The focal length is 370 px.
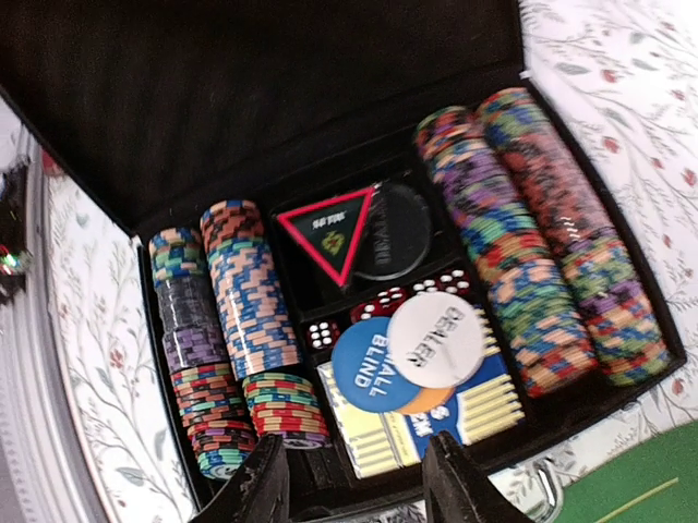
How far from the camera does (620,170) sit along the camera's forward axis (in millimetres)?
209

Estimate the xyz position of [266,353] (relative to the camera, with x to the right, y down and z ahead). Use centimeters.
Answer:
(-4.3, 4.8, 18.2)

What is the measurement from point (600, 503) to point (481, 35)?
0.977 feet

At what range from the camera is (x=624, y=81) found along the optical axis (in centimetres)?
22.6

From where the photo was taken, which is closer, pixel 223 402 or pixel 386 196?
pixel 223 402

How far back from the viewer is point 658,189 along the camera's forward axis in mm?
199

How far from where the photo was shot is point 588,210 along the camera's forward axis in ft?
0.541

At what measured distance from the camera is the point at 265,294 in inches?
7.76

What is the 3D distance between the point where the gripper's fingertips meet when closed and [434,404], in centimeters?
8.9

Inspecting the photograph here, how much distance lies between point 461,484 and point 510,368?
0.123 m

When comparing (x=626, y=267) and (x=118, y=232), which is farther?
(x=118, y=232)

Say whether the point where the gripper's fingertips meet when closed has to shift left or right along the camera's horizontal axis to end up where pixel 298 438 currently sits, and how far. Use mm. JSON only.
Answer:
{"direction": "left", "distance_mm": 27}

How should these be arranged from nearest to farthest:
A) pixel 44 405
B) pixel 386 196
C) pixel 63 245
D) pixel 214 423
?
pixel 214 423 → pixel 386 196 → pixel 44 405 → pixel 63 245

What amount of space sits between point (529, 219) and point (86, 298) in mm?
347

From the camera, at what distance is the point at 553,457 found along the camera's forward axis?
0.171m

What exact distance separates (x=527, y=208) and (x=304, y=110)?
0.141 metres

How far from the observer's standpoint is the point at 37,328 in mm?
282

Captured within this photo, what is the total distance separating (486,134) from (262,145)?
136mm

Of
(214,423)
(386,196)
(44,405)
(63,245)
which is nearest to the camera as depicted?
(214,423)

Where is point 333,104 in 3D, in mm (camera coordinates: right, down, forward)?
(-11, -94, 212)

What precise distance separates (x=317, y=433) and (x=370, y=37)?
21.6 centimetres

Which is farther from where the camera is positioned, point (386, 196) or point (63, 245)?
point (63, 245)

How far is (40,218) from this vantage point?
32.2 cm

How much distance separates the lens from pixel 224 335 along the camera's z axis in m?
0.205

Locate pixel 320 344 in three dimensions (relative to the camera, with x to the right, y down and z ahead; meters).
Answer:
(-0.017, 0.047, 0.201)

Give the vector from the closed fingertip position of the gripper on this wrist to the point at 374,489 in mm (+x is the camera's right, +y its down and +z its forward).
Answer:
(11, 66, 73)

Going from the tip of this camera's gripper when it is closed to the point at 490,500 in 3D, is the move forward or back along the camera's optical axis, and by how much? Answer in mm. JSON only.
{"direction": "back", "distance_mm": 35}
